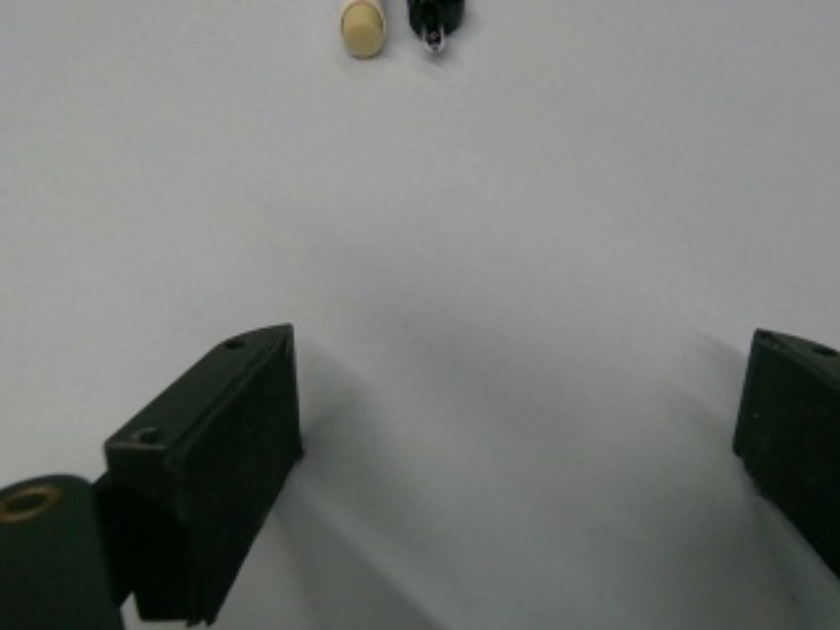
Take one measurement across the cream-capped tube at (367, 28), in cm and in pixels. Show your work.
True size ≈ 1.1 cm
Endpoints: (342, 28), (384, 28)
Size in pixels = 384 - 342 = 42 px
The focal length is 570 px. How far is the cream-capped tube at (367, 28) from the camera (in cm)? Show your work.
Distance from the camera = focal length * true size / size in pixels = 570 * 1.1 / 42 = 14.9 cm
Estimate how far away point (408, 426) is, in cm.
10.5
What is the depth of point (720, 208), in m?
0.13
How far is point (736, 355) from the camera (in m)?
0.11
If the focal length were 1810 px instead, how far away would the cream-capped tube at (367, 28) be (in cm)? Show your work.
Distance from the camera = focal length * true size / size in pixels = 1810 * 1.1 / 42 = 47.4 cm
